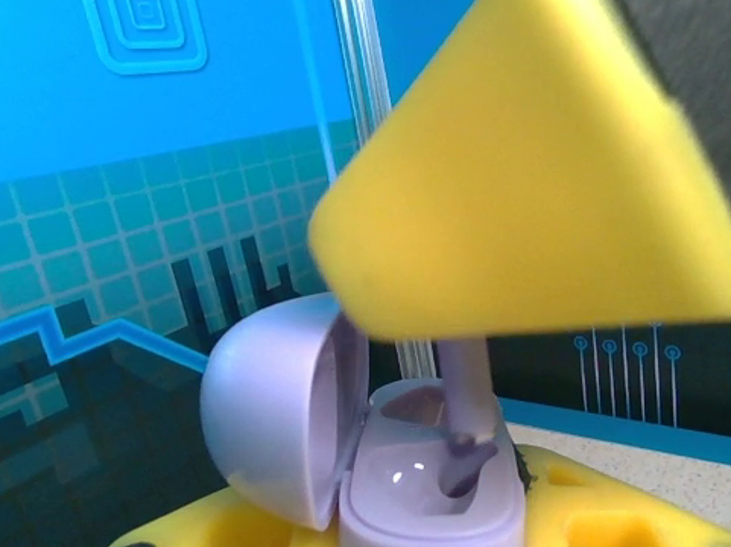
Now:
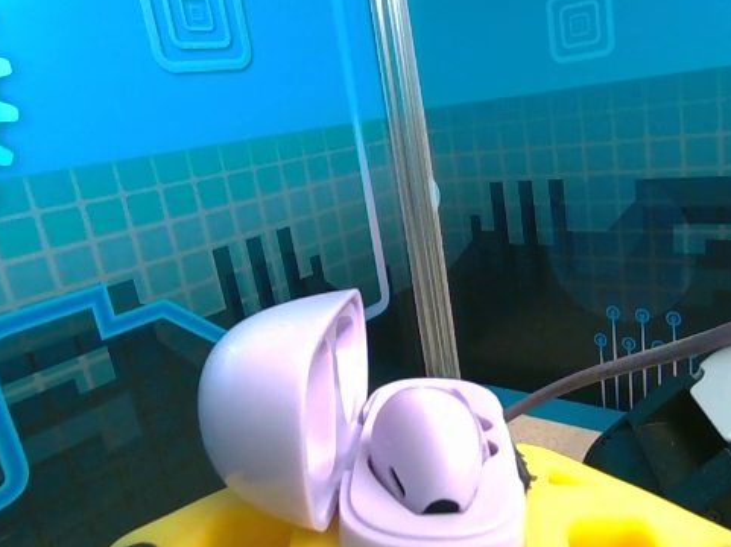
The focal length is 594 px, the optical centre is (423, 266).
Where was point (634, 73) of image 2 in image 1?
hidden
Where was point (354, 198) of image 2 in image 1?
hidden
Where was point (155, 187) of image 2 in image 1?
[106, 199]
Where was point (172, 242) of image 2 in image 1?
[126, 257]
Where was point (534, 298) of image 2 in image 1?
hidden
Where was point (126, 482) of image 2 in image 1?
[83, 517]
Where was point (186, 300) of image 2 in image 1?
[143, 318]
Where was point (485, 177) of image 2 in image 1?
hidden
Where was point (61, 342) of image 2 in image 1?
[4, 371]
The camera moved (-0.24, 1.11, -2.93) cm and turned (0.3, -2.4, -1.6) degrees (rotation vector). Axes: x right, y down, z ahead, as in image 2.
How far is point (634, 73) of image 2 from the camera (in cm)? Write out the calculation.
Same point in image 1: hidden, so can't triangulate
Estimated depth ~ 63.9 cm
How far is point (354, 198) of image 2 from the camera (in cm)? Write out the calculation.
Same point in image 1: hidden, so can't triangulate
Estimated depth ~ 78.4 cm
